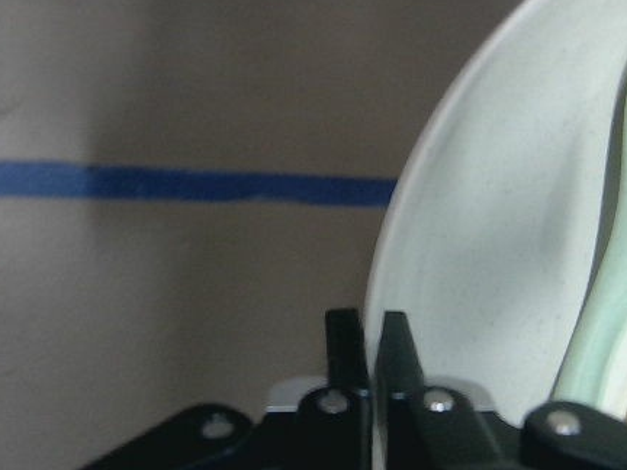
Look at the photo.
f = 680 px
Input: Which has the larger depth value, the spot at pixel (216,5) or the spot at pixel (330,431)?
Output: the spot at pixel (216,5)
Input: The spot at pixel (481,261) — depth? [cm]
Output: 17.6 centimeters
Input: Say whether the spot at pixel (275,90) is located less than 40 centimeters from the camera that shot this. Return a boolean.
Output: true
